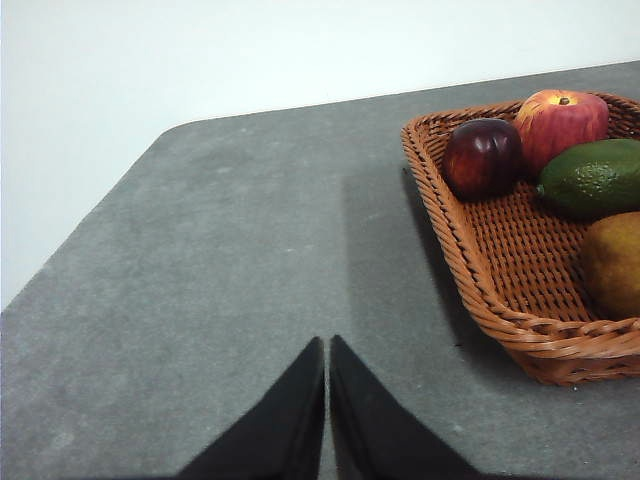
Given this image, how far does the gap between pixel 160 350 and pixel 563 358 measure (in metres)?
0.234

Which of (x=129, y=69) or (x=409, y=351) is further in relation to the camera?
(x=129, y=69)

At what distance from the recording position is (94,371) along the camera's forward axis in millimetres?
289

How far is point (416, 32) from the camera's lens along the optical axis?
658mm

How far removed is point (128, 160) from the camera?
751 mm

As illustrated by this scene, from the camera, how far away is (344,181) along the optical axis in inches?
18.55

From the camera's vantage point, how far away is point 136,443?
241mm

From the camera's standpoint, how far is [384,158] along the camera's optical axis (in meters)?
0.505

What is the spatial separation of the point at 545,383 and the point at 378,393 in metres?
0.180

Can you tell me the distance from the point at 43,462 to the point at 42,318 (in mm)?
137

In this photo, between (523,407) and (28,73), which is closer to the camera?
(523,407)

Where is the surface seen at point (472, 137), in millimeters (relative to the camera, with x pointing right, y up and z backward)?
(112, 80, -353)

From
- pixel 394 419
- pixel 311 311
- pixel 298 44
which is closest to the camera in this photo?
pixel 394 419

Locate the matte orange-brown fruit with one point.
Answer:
(613, 262)

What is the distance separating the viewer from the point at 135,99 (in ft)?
2.301

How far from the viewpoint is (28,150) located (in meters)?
0.737

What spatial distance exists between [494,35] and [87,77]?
0.605m

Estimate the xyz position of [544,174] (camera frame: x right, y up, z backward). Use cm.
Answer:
(15.8, 4.8, -33.1)

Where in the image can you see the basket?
(499, 290)
